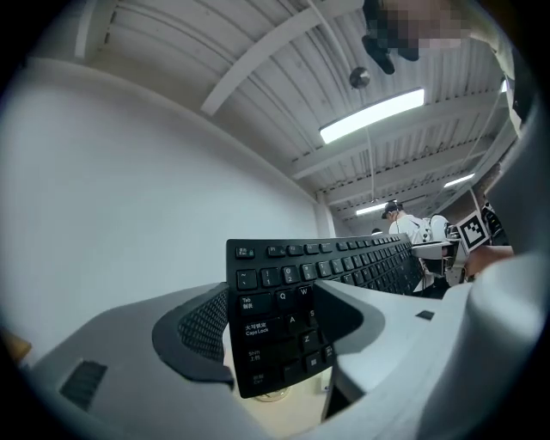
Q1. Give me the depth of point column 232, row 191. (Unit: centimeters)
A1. 128 centimeters.

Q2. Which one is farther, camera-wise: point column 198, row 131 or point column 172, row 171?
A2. That's point column 198, row 131.

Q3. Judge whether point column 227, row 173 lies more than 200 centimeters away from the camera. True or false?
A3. false

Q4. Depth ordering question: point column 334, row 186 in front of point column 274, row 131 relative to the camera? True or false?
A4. false

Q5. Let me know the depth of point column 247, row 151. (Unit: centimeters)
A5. The camera is 151 centimeters from point column 247, row 151.

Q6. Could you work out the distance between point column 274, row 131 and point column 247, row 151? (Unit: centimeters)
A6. That's roughly 55 centimeters.

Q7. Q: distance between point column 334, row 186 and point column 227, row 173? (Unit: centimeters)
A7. Close to 290 centimeters.

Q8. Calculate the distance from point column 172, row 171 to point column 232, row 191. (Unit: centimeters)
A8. Roughly 59 centimeters in a straight line.

